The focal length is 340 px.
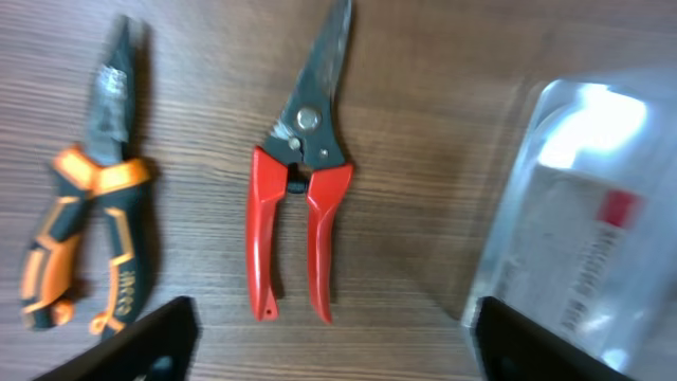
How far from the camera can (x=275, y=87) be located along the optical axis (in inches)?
6.85

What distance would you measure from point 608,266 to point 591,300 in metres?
0.03

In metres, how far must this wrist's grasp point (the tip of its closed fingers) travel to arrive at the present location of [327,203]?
0.09

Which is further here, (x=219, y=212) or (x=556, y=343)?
(x=219, y=212)

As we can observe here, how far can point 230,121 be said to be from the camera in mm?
177

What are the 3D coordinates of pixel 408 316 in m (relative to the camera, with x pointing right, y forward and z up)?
(0.044, 0.219, -0.080)

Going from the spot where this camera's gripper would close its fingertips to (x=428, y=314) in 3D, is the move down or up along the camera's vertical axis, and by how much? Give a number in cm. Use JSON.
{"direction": "down", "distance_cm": 4.5}

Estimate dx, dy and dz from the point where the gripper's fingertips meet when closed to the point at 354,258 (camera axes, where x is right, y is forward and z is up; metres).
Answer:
(0.010, 0.109, -0.006)

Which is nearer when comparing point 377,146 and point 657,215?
point 377,146

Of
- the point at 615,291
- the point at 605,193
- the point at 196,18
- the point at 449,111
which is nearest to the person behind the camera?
the point at 196,18

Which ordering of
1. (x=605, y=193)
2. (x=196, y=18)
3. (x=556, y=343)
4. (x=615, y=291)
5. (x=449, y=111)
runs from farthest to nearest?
(x=615, y=291) → (x=605, y=193) → (x=449, y=111) → (x=196, y=18) → (x=556, y=343)

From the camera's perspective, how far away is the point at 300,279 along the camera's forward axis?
0.20 m

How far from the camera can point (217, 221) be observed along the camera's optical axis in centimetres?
19.1

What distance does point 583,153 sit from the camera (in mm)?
197

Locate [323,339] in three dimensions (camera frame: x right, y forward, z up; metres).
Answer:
(-0.011, 0.219, -0.094)

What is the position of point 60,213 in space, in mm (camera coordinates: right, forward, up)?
(-135, 164, -10)

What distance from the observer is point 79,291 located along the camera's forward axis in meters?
0.20

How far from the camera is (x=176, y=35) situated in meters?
0.16

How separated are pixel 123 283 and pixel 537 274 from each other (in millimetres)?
242

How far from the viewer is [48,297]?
17.7 cm

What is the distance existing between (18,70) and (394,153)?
18.9 cm

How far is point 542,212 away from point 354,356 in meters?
0.15

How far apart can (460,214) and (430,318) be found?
2.82 inches

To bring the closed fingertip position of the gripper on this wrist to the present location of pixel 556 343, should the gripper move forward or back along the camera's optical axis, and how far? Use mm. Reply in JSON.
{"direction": "back", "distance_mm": 29}

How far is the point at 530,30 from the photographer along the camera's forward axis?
0.577 ft

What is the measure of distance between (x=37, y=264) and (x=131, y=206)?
0.179ft

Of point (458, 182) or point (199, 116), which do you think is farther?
point (458, 182)
